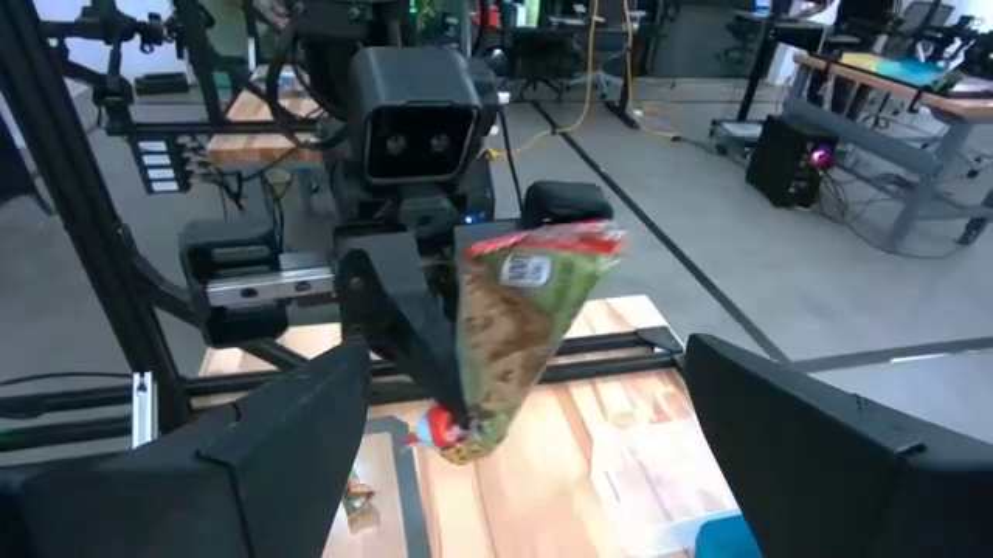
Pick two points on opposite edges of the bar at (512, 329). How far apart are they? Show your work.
True span ≈ 2.9 cm
Edges: (460, 295), (552, 355)
Apparent span = √((552 − 460)² + (355 − 295)²) = 110 px
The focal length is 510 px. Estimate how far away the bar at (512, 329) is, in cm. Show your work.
Distance from the camera = focal length × true span ÷ apparent span = 510 × 2.9 ÷ 110 = 13.4 cm
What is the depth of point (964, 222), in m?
3.165
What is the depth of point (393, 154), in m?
0.203
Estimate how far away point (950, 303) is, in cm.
247.5
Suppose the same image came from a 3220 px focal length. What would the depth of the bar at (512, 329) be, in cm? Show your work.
Distance from the camera = focal length × true span ÷ apparent span = 3220 × 2.9 ÷ 110 = 84.9 cm
